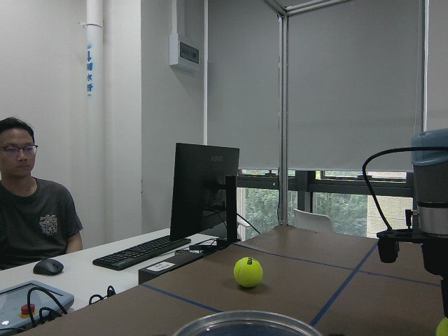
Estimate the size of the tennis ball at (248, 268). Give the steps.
Real size ≈ 6.6 cm
Opposite edges: (248, 257), (248, 287)
Size in pixels = 287 - 257 = 30 px
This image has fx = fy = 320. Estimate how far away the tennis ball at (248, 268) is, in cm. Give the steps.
Depth = focal length * real size / size in pixels = 320 * 6.6 / 30 = 70.4 cm
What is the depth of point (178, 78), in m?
2.68
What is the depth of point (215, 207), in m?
1.28
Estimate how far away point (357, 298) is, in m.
0.70
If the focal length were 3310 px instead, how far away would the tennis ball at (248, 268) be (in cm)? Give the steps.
Depth = focal length * real size / size in pixels = 3310 * 6.6 / 30 = 728.2 cm
